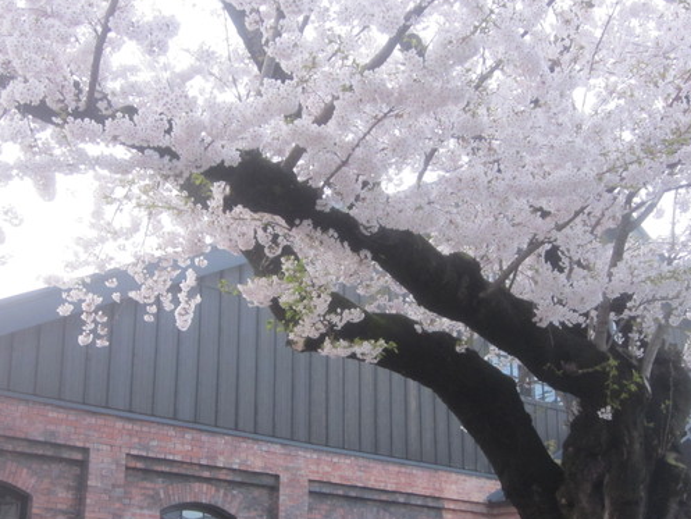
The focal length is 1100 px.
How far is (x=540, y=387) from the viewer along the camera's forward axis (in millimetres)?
20560

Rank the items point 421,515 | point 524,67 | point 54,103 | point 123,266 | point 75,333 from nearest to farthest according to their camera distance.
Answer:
point 54,103 < point 524,67 < point 123,266 < point 75,333 < point 421,515

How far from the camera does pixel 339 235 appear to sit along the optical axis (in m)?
7.85

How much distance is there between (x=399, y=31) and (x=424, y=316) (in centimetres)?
372

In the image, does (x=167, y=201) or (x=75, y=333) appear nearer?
(x=167, y=201)

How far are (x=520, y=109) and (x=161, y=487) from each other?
8.04 metres

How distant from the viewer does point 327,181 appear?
299 inches

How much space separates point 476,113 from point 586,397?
2.53 meters

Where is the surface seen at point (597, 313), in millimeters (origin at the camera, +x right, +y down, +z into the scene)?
(2230, 481, 9722)

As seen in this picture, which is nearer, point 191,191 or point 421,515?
point 191,191

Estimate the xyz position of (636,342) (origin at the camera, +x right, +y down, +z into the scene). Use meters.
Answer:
(2.66, 0.76, 10.04)

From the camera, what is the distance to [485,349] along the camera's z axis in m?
17.9

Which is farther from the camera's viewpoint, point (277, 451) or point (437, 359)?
point (277, 451)

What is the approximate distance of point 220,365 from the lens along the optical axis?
1540 centimetres

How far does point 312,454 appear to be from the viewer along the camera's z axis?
16189 millimetres

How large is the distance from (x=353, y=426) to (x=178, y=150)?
1065cm

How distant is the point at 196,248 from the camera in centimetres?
923

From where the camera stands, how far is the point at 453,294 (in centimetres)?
813

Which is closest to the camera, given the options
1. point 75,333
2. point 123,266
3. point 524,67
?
point 524,67

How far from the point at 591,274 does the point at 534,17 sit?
2.16 m

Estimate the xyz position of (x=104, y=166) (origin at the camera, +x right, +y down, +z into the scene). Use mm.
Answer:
(-1574, -609, 7182)

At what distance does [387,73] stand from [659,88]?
299 centimetres

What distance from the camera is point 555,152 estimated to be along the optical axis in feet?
25.8
